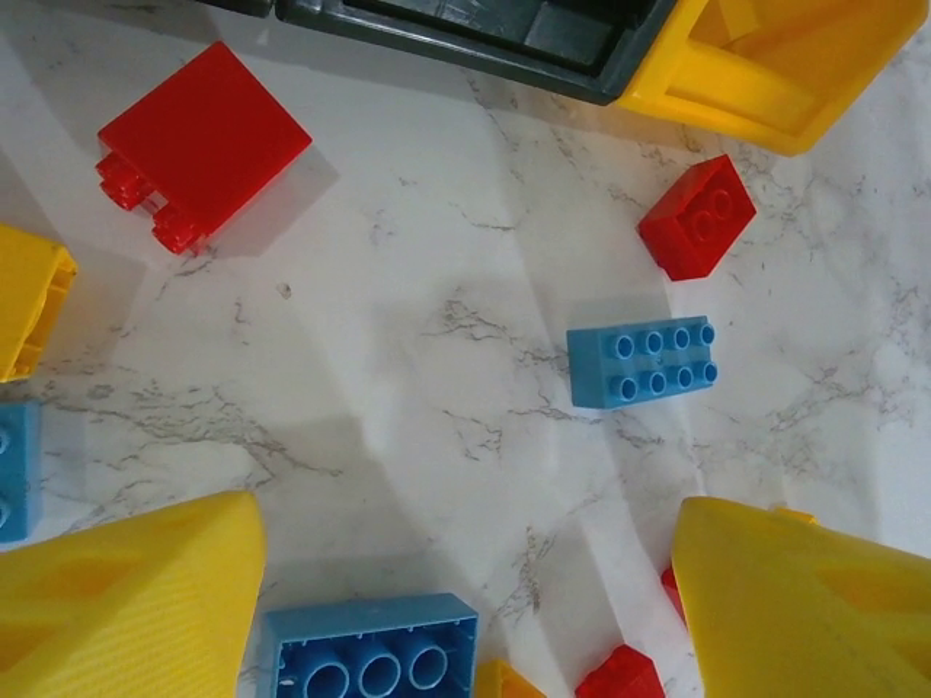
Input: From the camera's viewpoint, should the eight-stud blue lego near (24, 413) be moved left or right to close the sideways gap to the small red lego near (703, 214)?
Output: right
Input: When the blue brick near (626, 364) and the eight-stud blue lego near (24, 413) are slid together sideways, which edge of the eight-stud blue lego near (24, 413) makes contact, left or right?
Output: right
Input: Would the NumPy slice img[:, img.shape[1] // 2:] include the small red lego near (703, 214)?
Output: yes
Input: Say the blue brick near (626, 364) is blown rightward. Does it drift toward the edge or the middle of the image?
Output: the edge
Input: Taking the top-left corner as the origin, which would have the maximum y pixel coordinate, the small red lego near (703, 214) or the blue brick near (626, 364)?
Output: the blue brick
